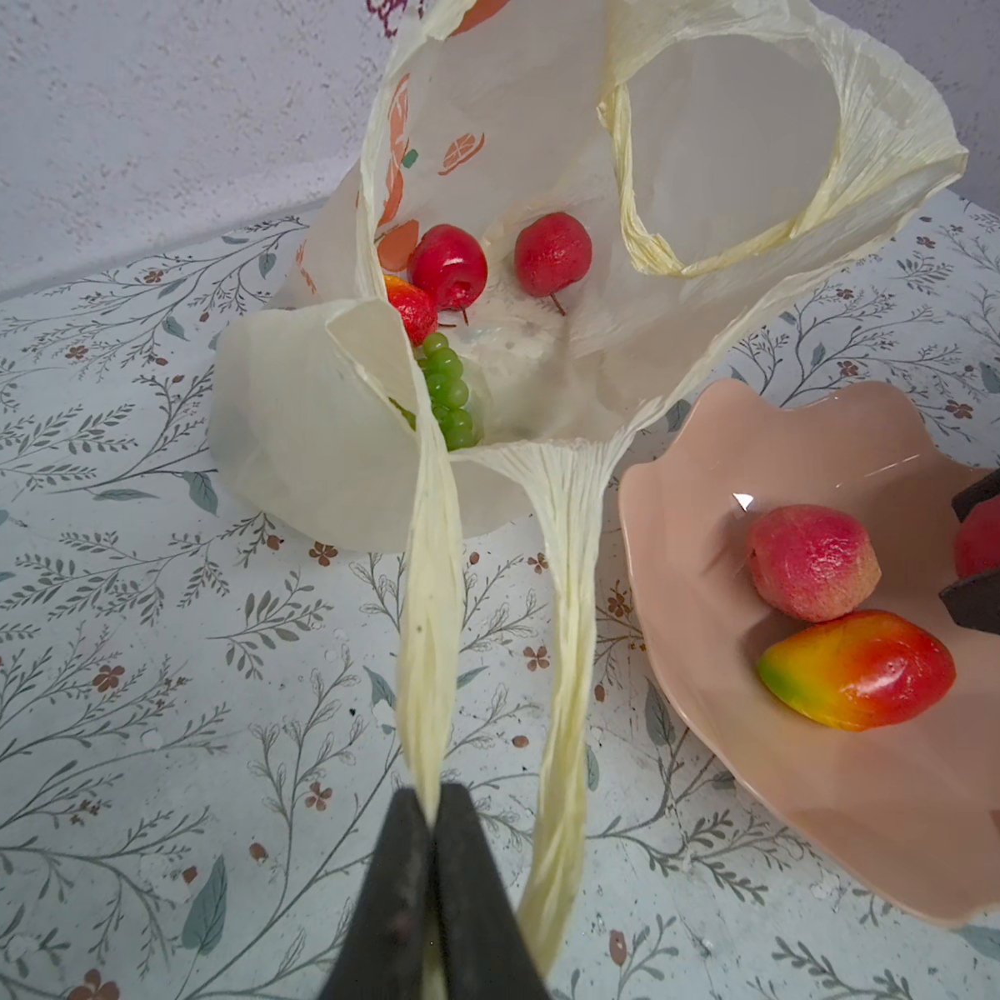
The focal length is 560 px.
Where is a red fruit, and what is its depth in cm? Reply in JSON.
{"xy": [447, 258], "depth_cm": 40.3}
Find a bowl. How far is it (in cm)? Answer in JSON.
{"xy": [980, 807], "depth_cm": 24.2}
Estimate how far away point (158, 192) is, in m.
0.486
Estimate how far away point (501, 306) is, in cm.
44.3
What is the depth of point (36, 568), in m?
0.322
